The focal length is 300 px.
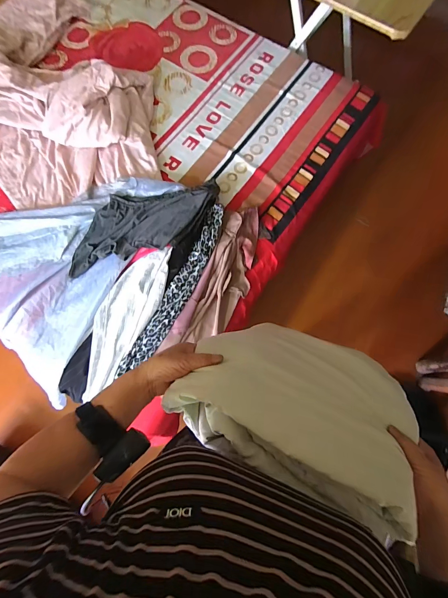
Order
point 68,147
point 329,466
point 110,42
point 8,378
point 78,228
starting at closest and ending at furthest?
point 329,466 → point 78,228 → point 68,147 → point 110,42 → point 8,378

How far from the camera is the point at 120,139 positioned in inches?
41.90

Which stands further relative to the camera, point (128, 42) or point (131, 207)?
point (128, 42)

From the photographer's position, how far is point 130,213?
0.995 metres

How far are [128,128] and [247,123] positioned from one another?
1.467ft

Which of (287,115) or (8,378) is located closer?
(287,115)

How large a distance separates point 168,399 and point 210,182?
32.77 inches

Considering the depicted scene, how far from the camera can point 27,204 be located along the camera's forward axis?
1052mm

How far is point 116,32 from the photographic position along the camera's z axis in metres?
1.291

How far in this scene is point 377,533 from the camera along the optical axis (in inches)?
14.07

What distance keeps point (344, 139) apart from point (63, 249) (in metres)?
1.110

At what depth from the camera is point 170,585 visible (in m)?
0.196

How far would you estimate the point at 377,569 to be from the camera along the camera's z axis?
270 mm

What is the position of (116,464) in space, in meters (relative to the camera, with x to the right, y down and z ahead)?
(-0.138, 0.212, 0.382)

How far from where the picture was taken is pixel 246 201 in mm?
1062

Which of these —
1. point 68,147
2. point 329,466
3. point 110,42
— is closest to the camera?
point 329,466

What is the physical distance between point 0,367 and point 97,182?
105.7cm

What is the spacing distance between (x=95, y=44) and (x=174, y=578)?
1752mm

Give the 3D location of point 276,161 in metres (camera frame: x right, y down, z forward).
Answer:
(0.193, -0.508, 1.105)

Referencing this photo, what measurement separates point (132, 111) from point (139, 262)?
24.58 inches

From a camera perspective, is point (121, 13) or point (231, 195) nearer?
point (231, 195)

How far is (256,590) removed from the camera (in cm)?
21.0

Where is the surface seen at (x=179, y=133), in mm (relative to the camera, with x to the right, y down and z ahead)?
(-172, -636, 1145)
